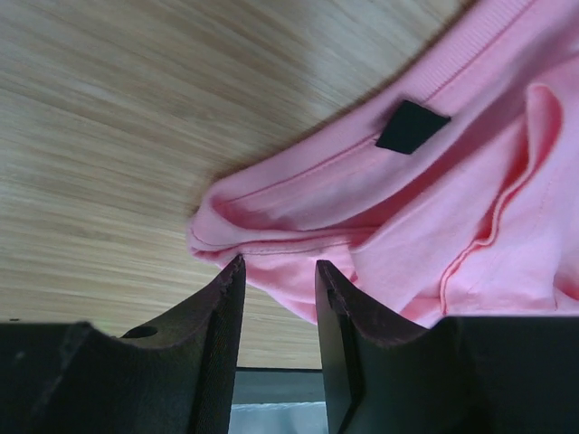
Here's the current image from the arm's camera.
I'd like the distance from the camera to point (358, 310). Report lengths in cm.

About 8.7 cm from the camera.

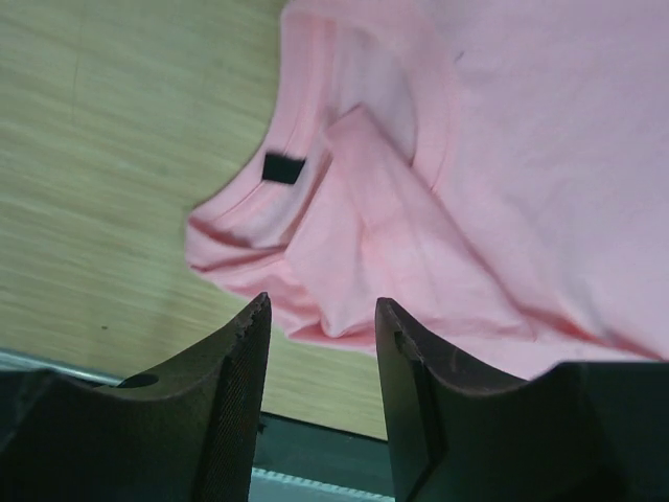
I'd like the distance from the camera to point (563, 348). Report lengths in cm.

About 30.6 cm from the camera.

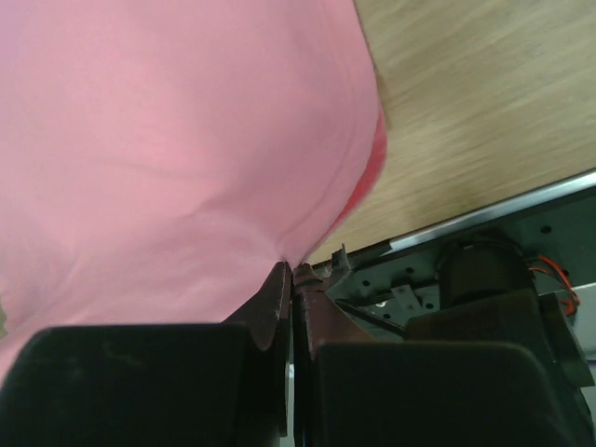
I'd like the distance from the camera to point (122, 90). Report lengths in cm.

About 29.4 cm from the camera.

